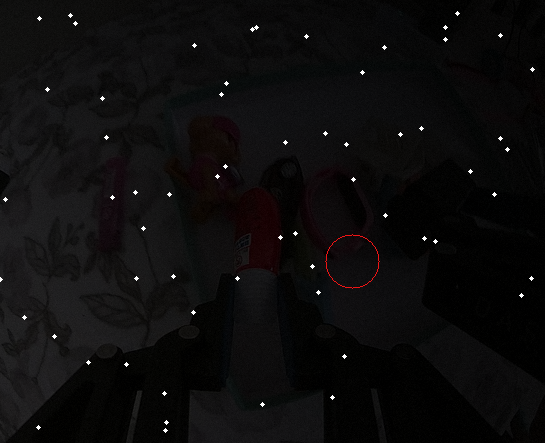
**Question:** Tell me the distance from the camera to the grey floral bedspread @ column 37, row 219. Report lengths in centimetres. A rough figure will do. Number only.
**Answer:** 18

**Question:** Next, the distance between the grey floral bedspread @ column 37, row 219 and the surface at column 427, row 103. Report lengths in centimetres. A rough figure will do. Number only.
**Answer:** 43

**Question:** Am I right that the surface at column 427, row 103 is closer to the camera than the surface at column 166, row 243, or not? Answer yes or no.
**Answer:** no

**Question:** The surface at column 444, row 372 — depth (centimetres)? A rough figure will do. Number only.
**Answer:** 16

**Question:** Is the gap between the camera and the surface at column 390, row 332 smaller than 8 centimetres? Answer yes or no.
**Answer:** no

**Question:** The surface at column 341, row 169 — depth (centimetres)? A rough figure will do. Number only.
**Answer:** 19

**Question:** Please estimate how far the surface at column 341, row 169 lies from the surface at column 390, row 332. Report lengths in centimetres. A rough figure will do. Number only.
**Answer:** 13

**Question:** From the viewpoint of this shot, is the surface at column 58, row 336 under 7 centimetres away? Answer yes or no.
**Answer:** no

